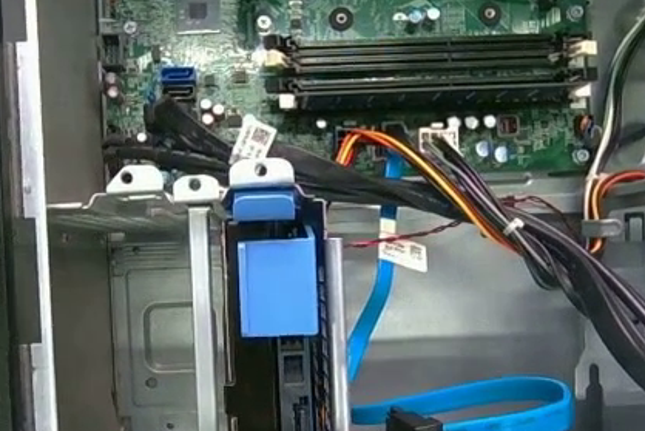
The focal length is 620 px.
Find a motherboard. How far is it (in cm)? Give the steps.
Pixel: (315, 13)
Edge pixels: (101, 29), (587, 29)
Size in the image = 587 - 101 = 486 px
Physical size ≈ 24.4 cm
Distance = focal length * physical size / size in the image = 620 * 24.4 / 486 = 31.1 cm
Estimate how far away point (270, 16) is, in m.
0.306
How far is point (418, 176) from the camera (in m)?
0.271
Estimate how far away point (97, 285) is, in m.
0.293
